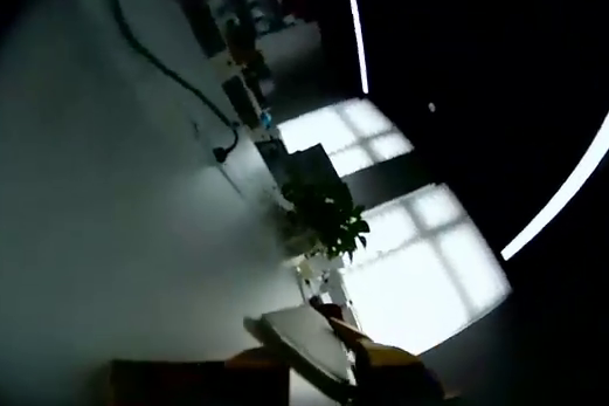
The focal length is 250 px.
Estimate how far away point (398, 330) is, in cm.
225.0
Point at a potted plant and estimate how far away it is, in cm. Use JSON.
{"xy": [324, 224], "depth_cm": 105.9}
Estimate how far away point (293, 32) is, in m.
3.427
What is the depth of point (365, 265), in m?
2.630
